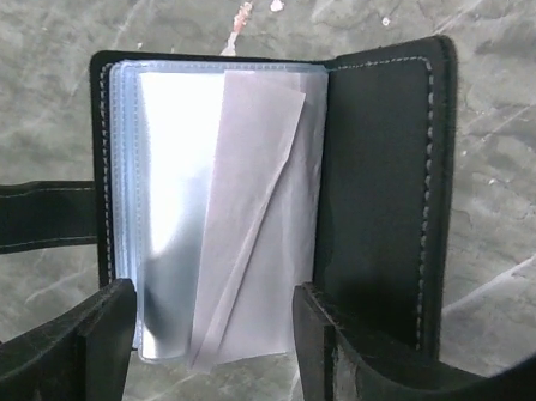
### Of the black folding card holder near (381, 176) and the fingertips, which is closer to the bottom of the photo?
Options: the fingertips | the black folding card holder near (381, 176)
the fingertips

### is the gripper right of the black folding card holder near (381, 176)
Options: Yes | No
No

